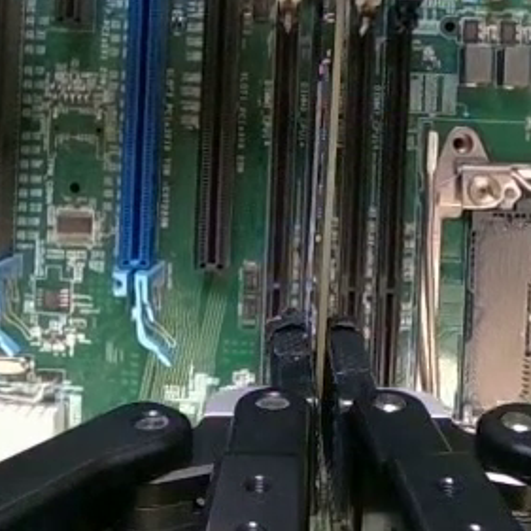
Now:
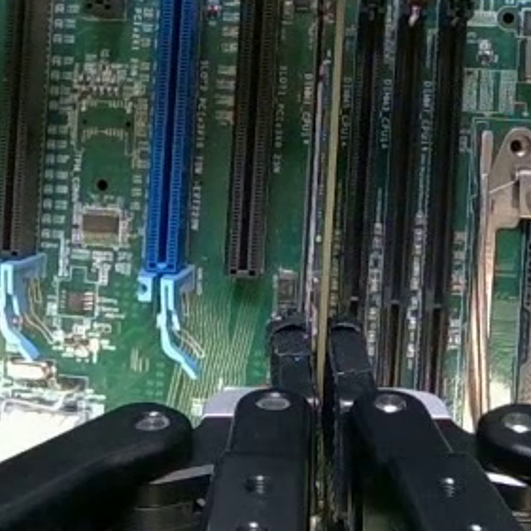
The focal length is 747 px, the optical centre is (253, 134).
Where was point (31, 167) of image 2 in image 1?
[6, 172]
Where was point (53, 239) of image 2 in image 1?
[29, 240]
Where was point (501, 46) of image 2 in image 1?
[443, 52]
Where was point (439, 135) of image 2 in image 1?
[388, 134]
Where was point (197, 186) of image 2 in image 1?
[166, 186]
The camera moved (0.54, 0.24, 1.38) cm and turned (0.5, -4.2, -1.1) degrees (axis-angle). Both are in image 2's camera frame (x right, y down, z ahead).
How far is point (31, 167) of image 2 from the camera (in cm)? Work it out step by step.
Same point in image 1: (6, 172)
Lens distortion: small
With the camera's turn undone = (6, 172) rotated by (-0.5, 4.2, 1.1) degrees = (65, 174)
Parallax in x = 65 - 31 = 34 px
Pixels from centre = 65 - 253 = -188 px
Depth = (focal length * move right - pixels from centre * move ahead) / parallax = (747 * 0.54 - (-188) * 1.38) / 34 = (403.38 - (-259.44)) / 34 = 662.82 / 34 = 19.5 cm
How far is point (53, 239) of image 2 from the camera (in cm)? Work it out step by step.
Same point in image 1: (29, 240)
Lens distortion: small
With the camera's turn undone = (29, 240) rotated by (-0.5, 4.2, 1.1) degrees = (85, 241)
Parallax in x = 85 - 53 = 32 px
Pixels from centre = 85 - 253 = -168 px
Depth = (focal length * move right - pixels from centre * move ahead) / parallax = (747 * 0.54 - (-168) * 1.38) / 32 = (403.38 - (-231.84)) / 32 = 635.22 / 32 = 19.9 cm
